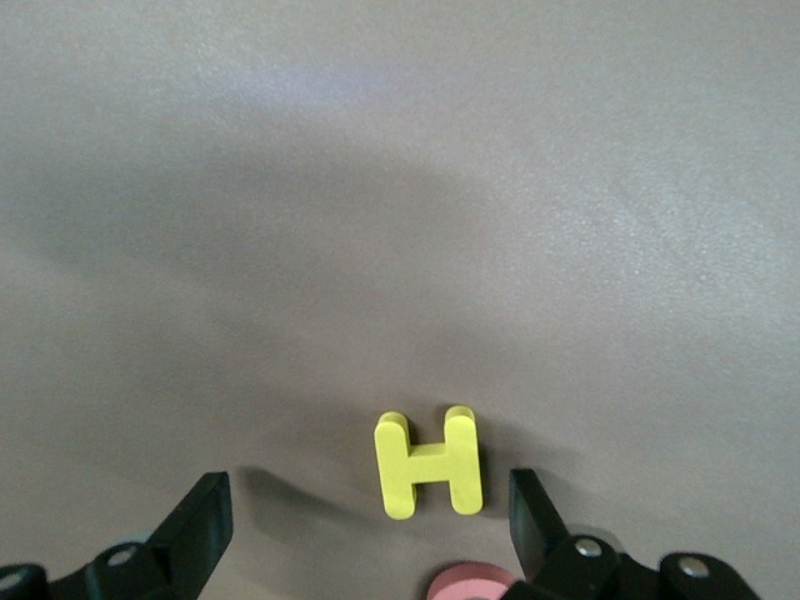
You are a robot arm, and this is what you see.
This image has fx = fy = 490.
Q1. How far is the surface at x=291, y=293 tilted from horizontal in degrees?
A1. 0 degrees

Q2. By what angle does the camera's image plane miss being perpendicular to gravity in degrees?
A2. 11 degrees

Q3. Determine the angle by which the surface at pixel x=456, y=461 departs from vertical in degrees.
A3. 88 degrees

